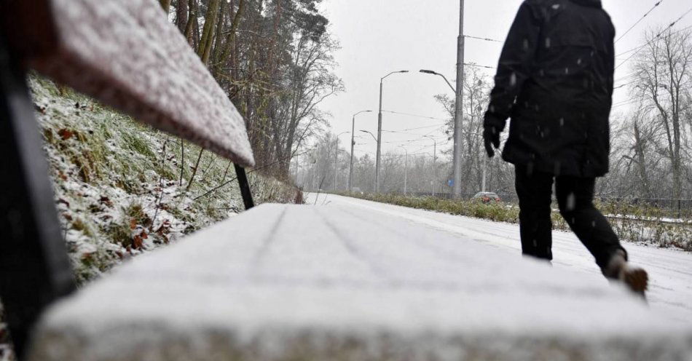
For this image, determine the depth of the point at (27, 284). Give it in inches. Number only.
44.0
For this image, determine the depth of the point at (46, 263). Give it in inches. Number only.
43.7
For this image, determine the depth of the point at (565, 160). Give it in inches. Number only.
106.0
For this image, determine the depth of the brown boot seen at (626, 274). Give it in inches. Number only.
87.8
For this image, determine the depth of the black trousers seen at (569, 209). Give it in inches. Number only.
108.7
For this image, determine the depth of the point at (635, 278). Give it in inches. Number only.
86.1
